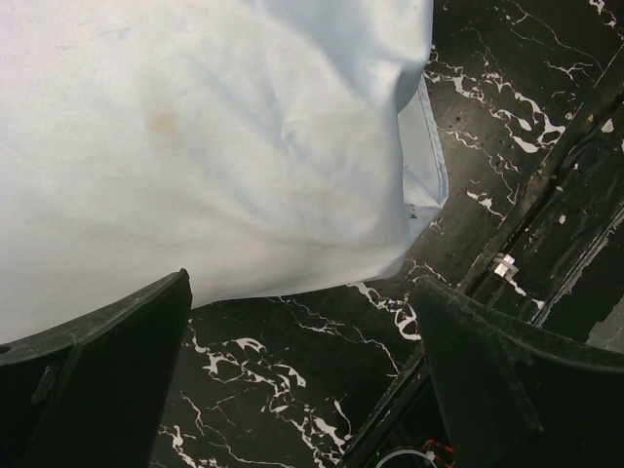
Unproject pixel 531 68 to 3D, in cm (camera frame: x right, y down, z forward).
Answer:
(20.6, -15.2, 34.2)

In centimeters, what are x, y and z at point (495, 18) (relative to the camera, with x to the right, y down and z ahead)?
(17.0, -19.5, 33.7)

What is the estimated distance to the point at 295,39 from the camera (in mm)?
177

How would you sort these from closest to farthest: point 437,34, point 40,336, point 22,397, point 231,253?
point 22,397 → point 40,336 → point 231,253 → point 437,34

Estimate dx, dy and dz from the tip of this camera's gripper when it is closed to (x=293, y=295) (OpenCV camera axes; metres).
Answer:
(-0.008, 0.035, 0.201)

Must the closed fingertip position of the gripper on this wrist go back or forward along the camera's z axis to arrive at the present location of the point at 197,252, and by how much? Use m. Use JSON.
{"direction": "forward", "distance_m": 0.051}

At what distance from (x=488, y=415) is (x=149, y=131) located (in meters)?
0.161

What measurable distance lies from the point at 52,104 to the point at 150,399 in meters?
0.125

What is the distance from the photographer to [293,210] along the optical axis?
0.202 meters

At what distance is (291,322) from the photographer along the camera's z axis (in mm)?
352

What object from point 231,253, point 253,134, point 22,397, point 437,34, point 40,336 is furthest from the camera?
point 437,34

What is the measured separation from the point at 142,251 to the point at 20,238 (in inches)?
2.00

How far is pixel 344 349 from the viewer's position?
35.7 cm

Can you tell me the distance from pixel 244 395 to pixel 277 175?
0.813 feet

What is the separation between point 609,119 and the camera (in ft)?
1.149

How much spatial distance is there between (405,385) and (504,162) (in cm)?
22.9

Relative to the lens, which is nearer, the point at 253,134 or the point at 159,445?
the point at 253,134

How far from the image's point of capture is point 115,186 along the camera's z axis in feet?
0.558

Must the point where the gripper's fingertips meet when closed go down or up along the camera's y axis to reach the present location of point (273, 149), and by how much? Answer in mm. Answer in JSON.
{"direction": "up", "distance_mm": 61}

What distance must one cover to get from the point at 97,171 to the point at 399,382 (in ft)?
1.034

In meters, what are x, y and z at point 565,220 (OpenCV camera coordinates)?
(0.247, -0.015, 0.357)

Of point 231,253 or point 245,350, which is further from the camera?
point 245,350

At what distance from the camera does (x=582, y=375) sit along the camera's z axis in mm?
59

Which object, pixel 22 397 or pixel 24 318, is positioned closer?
pixel 22 397

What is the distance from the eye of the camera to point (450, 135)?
0.344 meters

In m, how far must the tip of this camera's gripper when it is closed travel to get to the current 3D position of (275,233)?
0.062

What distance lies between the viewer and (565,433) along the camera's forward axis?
0.063 meters
